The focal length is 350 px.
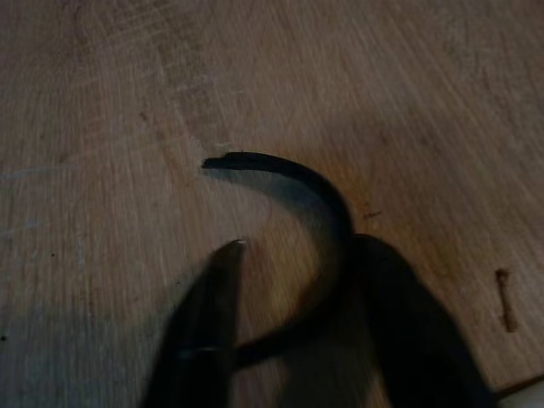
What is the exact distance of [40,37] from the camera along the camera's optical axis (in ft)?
0.602

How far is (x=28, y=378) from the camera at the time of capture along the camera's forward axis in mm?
112

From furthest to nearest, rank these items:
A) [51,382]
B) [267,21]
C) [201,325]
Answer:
[267,21], [51,382], [201,325]

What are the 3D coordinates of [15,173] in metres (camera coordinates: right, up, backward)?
(-0.109, 0.011, -0.147)

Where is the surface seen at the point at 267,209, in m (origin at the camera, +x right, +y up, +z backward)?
(-0.001, -0.003, -0.115)

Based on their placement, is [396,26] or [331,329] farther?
[396,26]

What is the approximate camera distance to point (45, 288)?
0.405 ft

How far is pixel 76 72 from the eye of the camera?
166 mm

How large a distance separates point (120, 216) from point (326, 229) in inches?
3.05

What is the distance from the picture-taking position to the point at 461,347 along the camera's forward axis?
2.76 inches

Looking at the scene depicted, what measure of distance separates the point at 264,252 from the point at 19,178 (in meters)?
0.112

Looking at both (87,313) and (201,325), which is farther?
(87,313)

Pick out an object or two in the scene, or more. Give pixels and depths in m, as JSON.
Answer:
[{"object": "curved black strip", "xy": [290, 173], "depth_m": 0.117}]

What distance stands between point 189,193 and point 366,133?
68 mm

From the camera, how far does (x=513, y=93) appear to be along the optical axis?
12.6cm

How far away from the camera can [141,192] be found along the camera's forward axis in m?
0.133

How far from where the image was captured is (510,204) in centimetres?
11.0

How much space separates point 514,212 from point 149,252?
123mm
